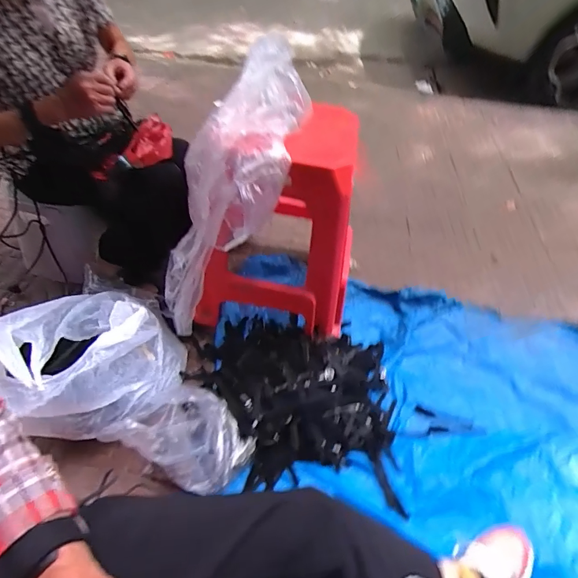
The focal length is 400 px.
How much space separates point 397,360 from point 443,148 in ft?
4.199

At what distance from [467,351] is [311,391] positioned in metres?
0.511

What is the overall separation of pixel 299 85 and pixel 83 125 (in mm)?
527

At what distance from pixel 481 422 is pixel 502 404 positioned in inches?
3.12

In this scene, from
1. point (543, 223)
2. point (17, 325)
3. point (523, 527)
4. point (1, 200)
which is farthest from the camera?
point (543, 223)

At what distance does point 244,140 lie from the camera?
2.462ft

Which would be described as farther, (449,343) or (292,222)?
(292,222)

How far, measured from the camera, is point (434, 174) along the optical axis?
72.47 inches

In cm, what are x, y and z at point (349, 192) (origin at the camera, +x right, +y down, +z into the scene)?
(12.3, -19.7, 81.4)

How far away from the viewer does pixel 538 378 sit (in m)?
1.079

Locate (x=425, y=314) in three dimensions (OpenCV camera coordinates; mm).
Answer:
(397, 73, 1160)

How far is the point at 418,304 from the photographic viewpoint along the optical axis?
3.839 ft

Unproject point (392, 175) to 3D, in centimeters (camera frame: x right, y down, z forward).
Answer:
(44.8, -49.0, 172.7)

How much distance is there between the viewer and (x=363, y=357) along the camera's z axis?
1049 millimetres

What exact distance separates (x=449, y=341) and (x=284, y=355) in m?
0.506

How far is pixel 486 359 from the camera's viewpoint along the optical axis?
1105 mm

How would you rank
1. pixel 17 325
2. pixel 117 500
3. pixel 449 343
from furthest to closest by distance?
1. pixel 449 343
2. pixel 17 325
3. pixel 117 500

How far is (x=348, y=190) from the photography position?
0.810 m

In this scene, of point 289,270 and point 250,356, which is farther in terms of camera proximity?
point 289,270

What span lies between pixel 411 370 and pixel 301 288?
368mm

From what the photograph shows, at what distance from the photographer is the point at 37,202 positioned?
1.007 metres

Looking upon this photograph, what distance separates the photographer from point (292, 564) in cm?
49.9

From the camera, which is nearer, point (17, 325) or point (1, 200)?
point (17, 325)
